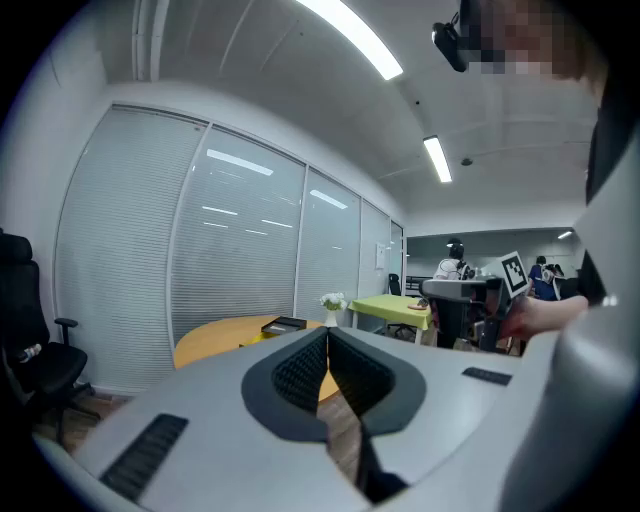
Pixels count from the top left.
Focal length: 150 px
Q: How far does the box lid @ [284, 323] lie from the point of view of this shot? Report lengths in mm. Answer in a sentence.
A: The z-distance from the camera to the box lid @ [284, 323] is 928 millimeters.
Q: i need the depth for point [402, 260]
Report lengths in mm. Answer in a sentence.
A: Measured from the camera, point [402, 260] is 3653 millimeters away.
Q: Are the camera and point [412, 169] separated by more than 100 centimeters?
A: Yes
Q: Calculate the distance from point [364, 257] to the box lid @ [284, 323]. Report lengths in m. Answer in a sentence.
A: As the crow flies, point [364, 257] to the box lid @ [284, 323] is 1.77 meters.
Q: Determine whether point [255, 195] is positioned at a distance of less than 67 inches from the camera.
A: Yes
